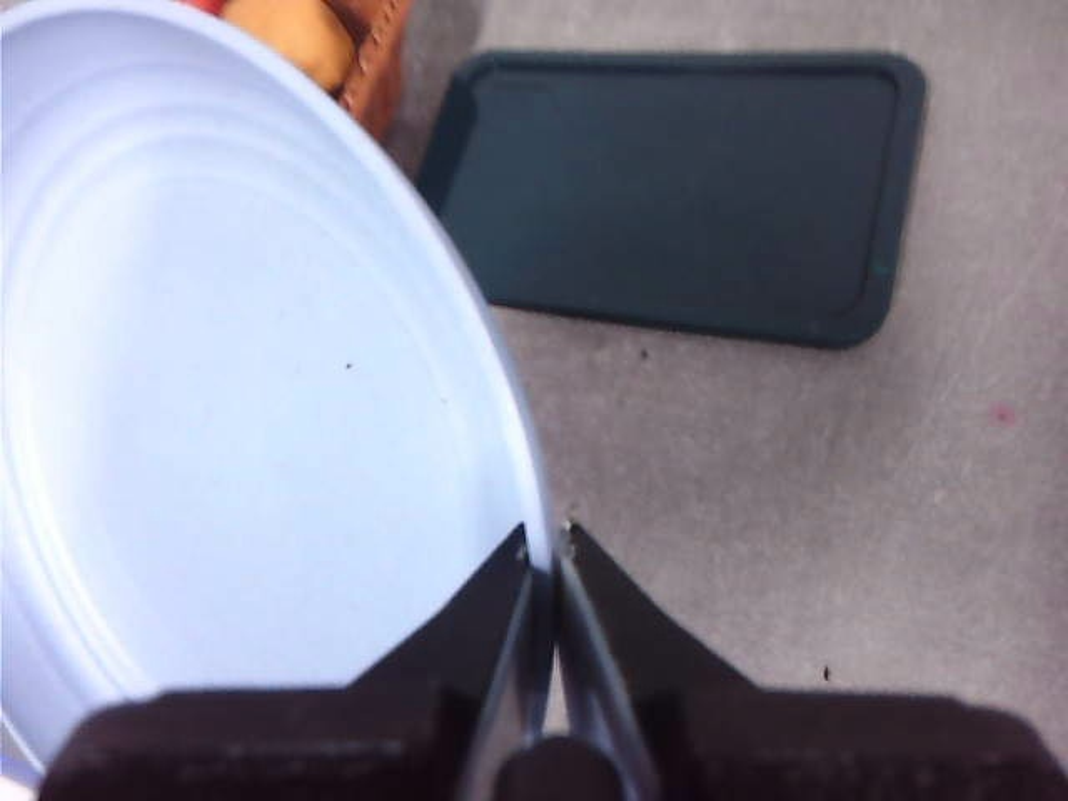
<question>how long is the black tray
I need it in cm.</question>
<answer>27.1</answer>
